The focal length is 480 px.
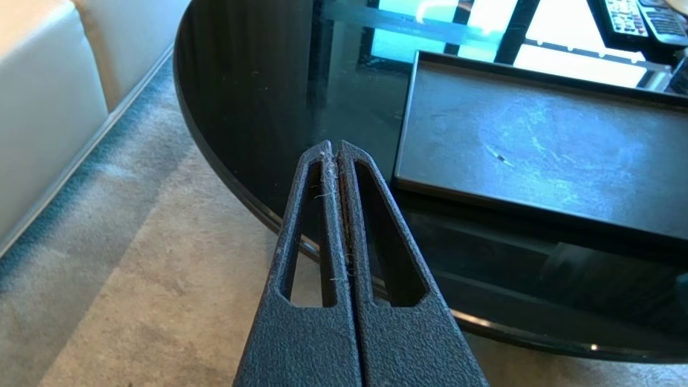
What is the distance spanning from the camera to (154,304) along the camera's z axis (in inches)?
34.04

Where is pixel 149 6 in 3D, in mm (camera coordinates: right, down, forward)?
(-421, -406, 1005)

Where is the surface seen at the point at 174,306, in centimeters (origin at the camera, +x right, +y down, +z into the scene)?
(-31.1, 20.8, 86.7)

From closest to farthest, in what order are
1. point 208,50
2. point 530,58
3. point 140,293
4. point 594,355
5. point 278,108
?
point 594,355 → point 278,108 → point 208,50 → point 530,58 → point 140,293

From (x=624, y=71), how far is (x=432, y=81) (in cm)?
28.7

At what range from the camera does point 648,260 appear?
1.590 ft

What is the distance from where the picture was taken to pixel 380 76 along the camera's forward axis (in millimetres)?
640

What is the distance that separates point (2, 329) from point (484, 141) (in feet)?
2.79

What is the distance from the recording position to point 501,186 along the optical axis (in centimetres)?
52.2

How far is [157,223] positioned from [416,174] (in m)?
0.66

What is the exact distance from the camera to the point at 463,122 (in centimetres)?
58.5

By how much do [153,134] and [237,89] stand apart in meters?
0.66

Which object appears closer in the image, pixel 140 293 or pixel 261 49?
pixel 261 49

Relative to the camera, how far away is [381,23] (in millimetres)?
733

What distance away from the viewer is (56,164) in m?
0.83

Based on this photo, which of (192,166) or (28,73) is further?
(192,166)

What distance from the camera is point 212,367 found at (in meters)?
0.80

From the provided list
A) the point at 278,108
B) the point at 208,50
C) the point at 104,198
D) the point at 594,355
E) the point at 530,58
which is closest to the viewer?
the point at 594,355

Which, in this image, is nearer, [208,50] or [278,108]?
[278,108]

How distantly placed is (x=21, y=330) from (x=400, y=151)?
742 millimetres

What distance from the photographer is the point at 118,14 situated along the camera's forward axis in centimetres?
90.0

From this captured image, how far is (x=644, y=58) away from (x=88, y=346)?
38.84 inches

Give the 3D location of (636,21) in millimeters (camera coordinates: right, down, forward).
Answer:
(444, -264, 783)
